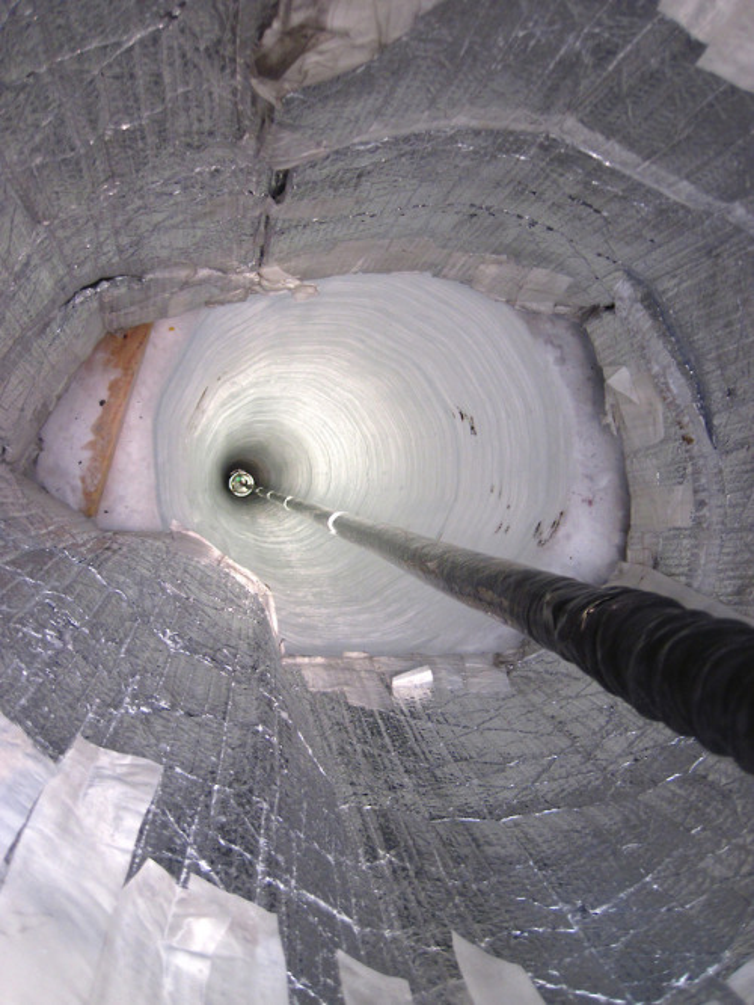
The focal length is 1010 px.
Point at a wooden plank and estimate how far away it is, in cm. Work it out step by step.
Location: (112, 406)
Endpoints: (86, 515), (131, 328)
Size in pixels = sqrt((131 - 86)**2 + (515 - 328)**2) = 192 px
Real size ~ 30.0 cm
Depth = focal length * real size / size in pixels = 1010 * 30.0 / 192 = 157.8 cm
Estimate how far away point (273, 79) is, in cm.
110.6
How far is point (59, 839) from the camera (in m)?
0.982
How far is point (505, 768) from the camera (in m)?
1.435
